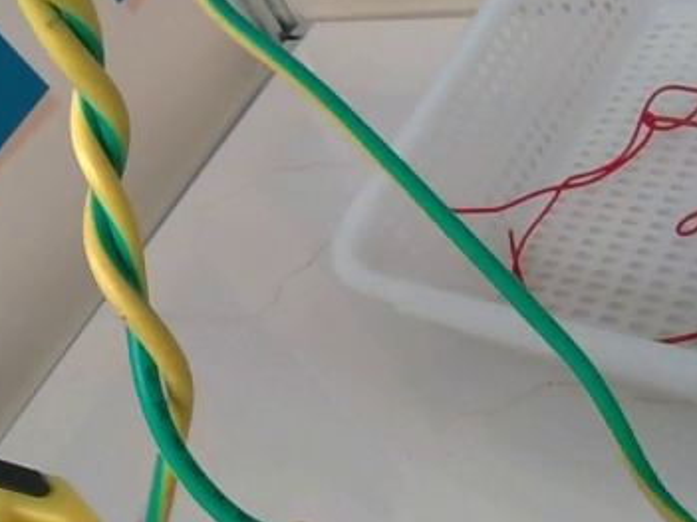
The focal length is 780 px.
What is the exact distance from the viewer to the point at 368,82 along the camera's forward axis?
69.6cm

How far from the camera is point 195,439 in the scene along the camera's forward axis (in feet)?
1.73

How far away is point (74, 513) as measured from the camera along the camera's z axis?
11.9 centimetres

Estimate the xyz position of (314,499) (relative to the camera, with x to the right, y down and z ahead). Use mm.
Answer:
(-20, 142, 456)

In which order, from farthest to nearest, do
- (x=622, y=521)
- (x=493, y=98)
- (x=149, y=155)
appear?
1. (x=149, y=155)
2. (x=493, y=98)
3. (x=622, y=521)

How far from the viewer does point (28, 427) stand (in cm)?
61.6

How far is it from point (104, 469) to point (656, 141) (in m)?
0.43

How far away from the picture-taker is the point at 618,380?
421 mm

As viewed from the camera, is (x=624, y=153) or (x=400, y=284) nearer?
(x=400, y=284)

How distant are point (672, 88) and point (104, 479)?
1.473 feet

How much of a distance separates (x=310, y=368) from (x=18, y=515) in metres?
0.41

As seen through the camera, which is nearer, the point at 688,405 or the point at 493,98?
the point at 688,405

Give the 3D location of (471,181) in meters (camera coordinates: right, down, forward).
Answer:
(0.072, -0.046, 0.482)

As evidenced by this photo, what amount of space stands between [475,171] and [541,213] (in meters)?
0.05

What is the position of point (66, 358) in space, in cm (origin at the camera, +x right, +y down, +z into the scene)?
(-24.4, 8.4, 65.0)

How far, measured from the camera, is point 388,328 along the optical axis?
1.686 feet

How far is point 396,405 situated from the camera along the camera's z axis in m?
0.47

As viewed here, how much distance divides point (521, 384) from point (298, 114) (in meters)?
0.36

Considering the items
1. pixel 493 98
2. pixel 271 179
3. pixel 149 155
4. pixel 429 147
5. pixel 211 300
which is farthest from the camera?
pixel 149 155

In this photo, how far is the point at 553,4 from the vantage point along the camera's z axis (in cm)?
51.9

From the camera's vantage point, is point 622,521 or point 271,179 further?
point 271,179

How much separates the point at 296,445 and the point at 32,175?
380 mm

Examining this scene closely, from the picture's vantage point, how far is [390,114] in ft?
2.15
